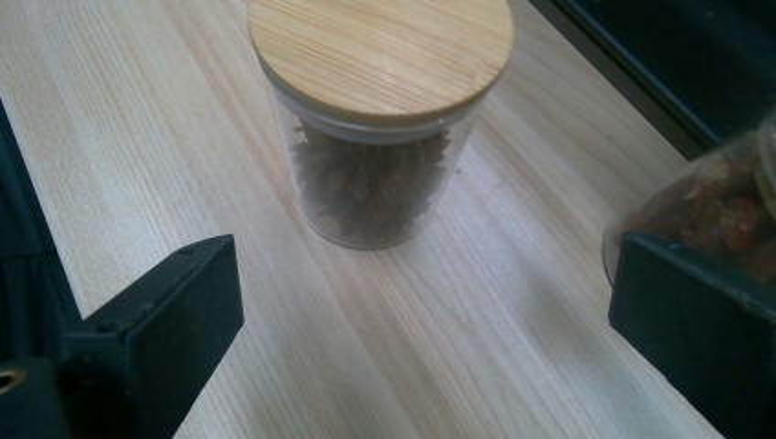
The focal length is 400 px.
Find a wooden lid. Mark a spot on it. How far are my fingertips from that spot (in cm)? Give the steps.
Where the fingertips would meet: pixel (418, 242), depth ≈ 11.2 cm
Wooden lid: pixel (383, 61), depth ≈ 9.2 cm
Ahead = object depth − fingertip depth = 9.2 − 11.2 = -2.0 cm
Right of the fingertips ≈ -1.0 cm
Down from the fingertips ≈ -4.3 cm
Straight-line distance = √(ahead² + right² + down²) = √((-2.0)² + (-1.0)² + (-4.3)²) = 4.8 cm
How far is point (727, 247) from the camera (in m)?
0.12
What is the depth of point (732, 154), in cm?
11.7
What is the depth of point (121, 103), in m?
0.18
